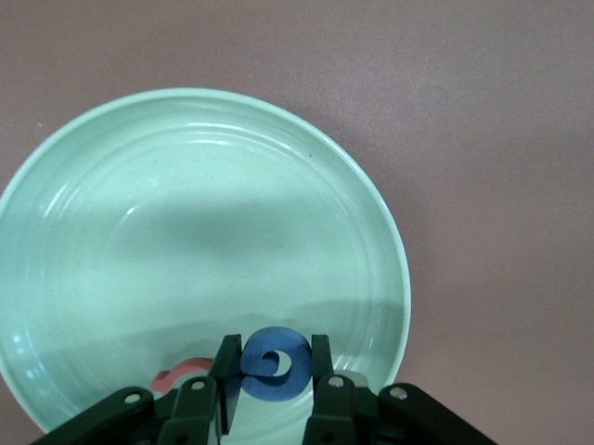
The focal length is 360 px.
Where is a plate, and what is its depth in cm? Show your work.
Location: (187, 233)
Opposite edges: (177, 89), (209, 357)
Size in the image = sqrt((209 - 177)^2 + (357 - 89)^2) = 270 px
Real size ≈ 13.4 cm
Distance = focal length * real size / size in the image = 360 * 13.4 / 270 = 17.9 cm
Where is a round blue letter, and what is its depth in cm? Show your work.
Location: (270, 378)
Opposite edges: (276, 327), (276, 400)
Size in the image = 400 - 327 = 73 px
Real size ≈ 3.0 cm
Distance = focal length * real size / size in the image = 360 * 3.0 / 73 = 14.8 cm
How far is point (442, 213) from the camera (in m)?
0.184
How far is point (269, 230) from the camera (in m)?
0.181
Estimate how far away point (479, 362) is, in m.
0.196
